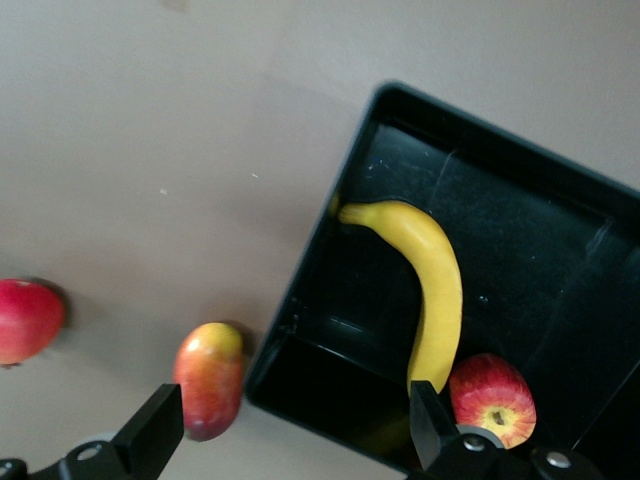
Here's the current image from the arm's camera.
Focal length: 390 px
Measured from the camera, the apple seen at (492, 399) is 29.9 centimeters away.
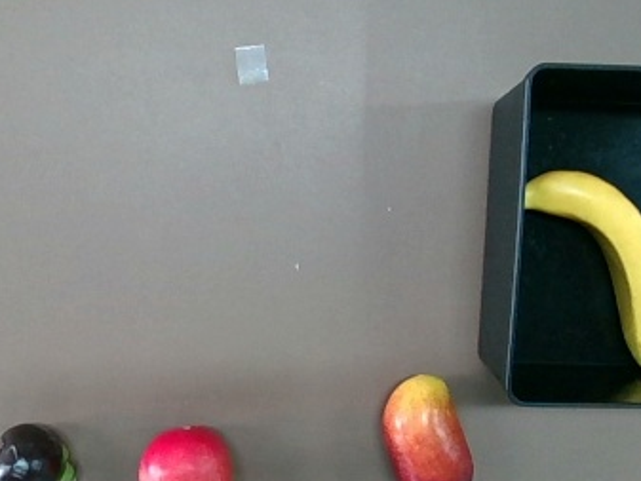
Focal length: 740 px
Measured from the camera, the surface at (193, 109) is 59.7 centimeters away.
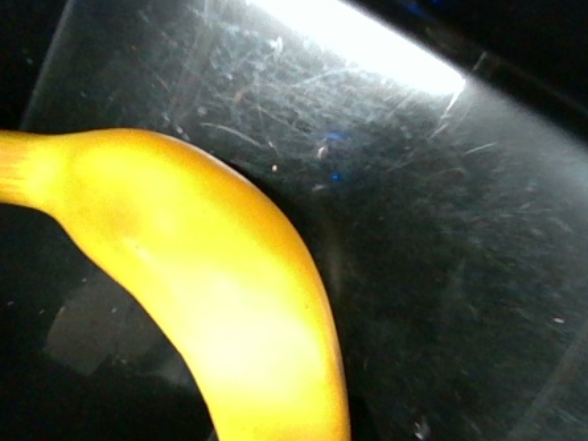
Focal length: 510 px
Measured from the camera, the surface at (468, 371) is 15.4 centimeters away.
